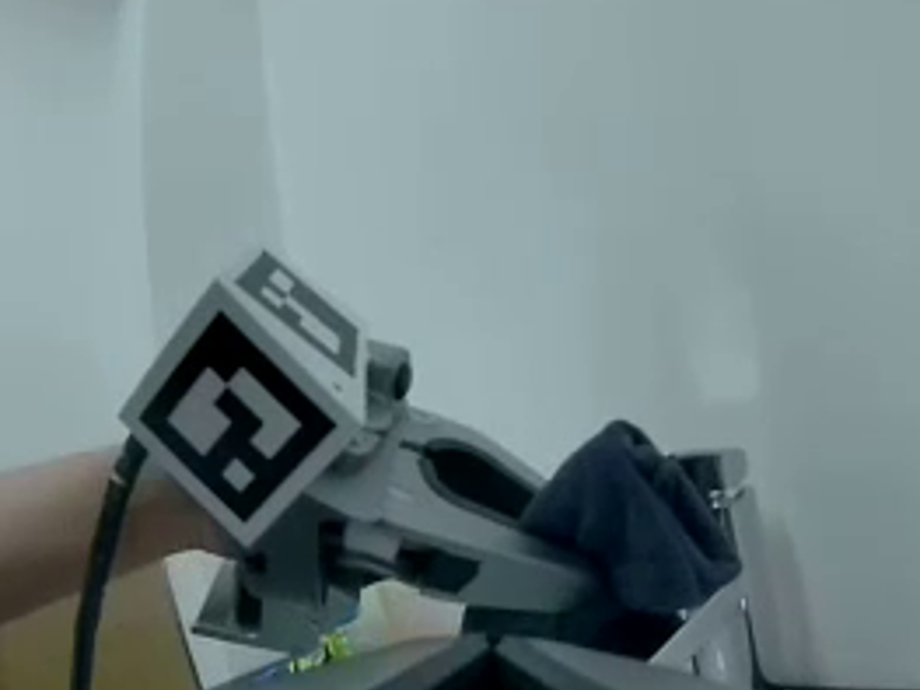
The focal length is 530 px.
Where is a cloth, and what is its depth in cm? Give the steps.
Position in the image: (613, 506)
Opposite edges: (601, 570), (688, 474)
Span in the image = sqrt((688 - 601)^2 + (570 - 474)^2) = 130 px
True span: about 5.2 cm
Distance from the camera = focal length * true span / span in the image = 530 * 5.2 / 130 = 21.2 cm
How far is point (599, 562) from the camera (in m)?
0.207
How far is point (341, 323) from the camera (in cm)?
20.2
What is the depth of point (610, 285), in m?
0.384
